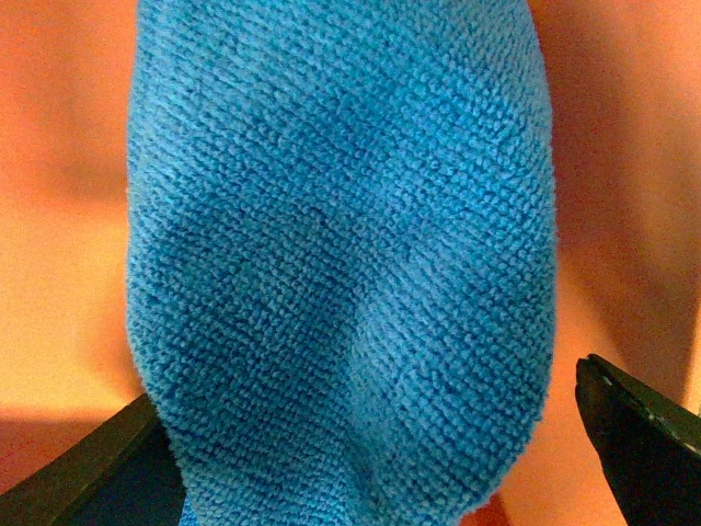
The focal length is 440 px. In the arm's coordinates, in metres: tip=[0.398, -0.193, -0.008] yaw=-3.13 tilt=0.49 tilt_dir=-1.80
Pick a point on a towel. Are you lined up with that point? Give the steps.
Towel: pixel (340, 263)
Going straight down, the gripper lands at: (384, 366)
Offset right in the picture ≈ -0.013 m
Offset up in the picture ≈ 0.024 m
Picture right, in the arm's axes = (cos(yaw), sin(yaw)) = (cos(-3.13), sin(-3.13)) = (-1.000, -0.012)
Picture up, in the arm's axes = (-sin(yaw), cos(yaw)) = (0.012, -1.000)
Move = offset right × picture right + offset up × picture up = -0.013 × (-1.000, -0.012) + 0.024 × (0.012, -1.000) = (0.013, -0.024) m
New position = tip + move = (0.398, -0.193) + (0.013, -0.024) = (0.411, -0.217) m
Distance to move = √(0.013² + (-0.024)²) = 0.027 m
Lined up (within 0.02 m)? 0.027 ≥ 0.02, so no
